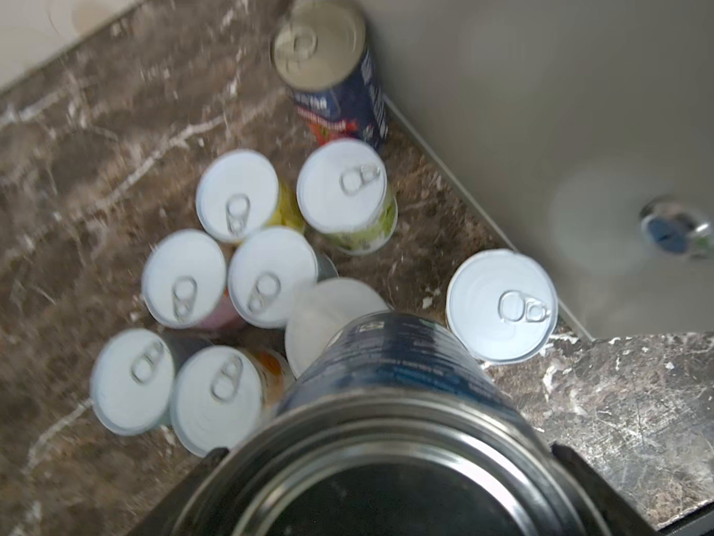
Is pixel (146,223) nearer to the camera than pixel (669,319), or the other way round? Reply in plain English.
Should be pixel (669,319).
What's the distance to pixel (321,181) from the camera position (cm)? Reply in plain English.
Estimated at 28.9 centimetres.
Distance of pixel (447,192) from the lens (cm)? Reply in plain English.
32.1 centimetres from the camera.
